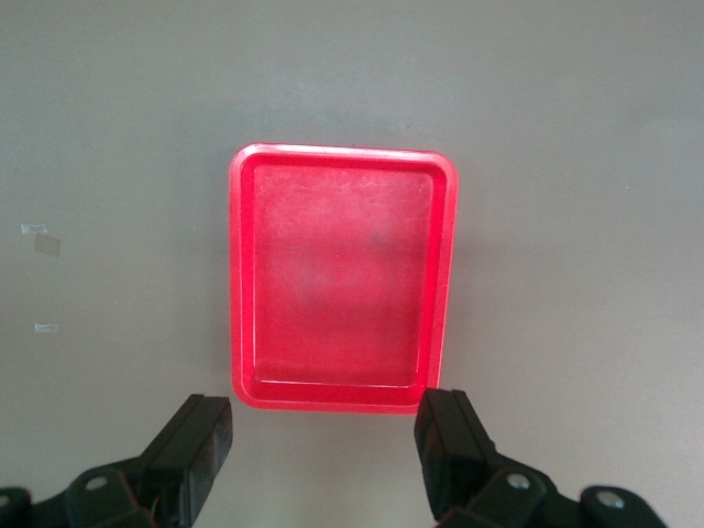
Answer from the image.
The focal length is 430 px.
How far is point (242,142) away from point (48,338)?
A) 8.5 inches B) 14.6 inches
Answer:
B)
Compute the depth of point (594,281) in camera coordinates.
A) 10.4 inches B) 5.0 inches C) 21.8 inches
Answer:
C)
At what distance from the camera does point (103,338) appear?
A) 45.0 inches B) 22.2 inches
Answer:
B)
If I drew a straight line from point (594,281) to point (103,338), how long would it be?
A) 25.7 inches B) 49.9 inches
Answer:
A)
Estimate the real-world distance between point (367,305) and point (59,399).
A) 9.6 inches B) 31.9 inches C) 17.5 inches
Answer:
C)
